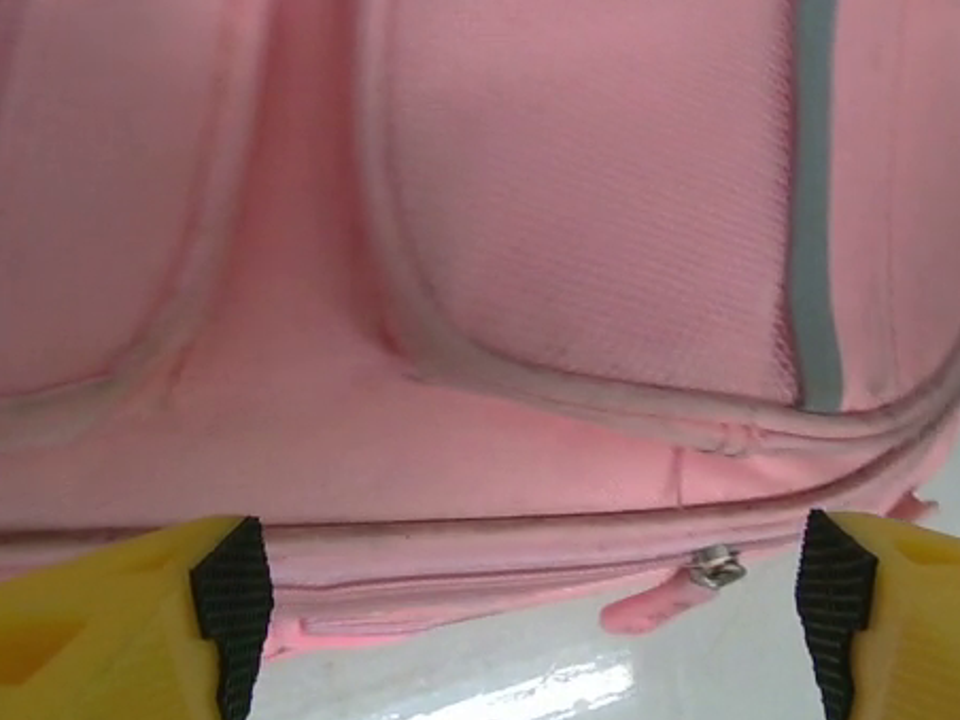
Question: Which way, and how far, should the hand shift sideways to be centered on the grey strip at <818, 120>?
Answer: right 58 mm

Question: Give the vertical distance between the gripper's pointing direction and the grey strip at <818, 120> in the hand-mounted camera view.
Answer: up 21 mm

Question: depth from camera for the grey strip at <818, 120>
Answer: 170 mm

